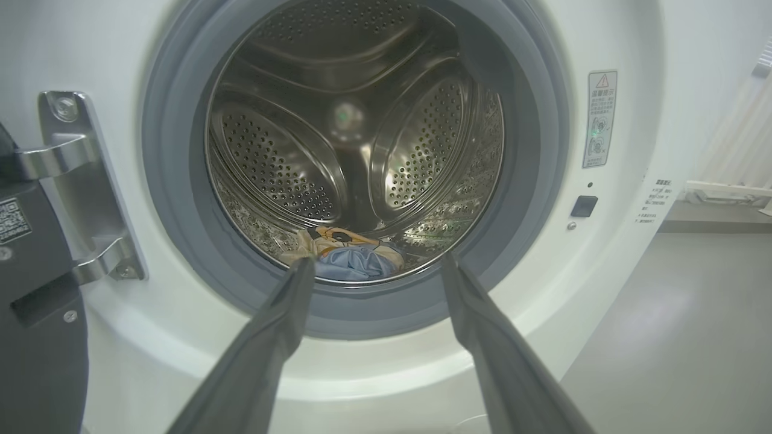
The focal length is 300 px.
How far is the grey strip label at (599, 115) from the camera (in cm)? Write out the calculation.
Actual size ≈ 7.8 cm
Edge pixels: (596, 166), (603, 71)
Size in pixels = √((603 - 596)² + (166 - 71)²) = 95 px
Depth = focal length · actual size / size in pixels = 300 · 7.8 / 95 = 24.6 cm
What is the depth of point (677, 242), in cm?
115.3
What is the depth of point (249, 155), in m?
0.477
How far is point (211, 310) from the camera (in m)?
0.257
